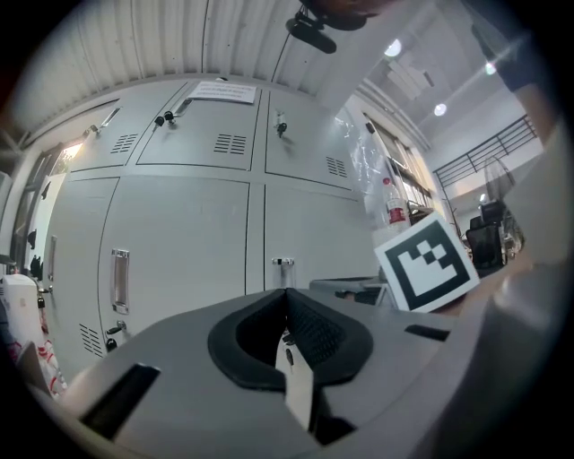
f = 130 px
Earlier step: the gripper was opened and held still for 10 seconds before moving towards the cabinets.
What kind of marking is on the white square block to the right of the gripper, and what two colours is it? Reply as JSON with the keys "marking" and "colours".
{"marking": "blocky square marker pattern", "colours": ["black", "white"]}
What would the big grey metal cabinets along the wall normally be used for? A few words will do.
Storing things securely
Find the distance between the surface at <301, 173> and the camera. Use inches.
12.2 inches
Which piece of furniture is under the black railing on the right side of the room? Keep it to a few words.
A black chair
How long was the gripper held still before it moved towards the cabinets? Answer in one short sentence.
It was held still for 10 seconds.
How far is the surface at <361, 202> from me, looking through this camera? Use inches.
14.1 inches
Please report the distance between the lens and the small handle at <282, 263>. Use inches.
9.3 inches
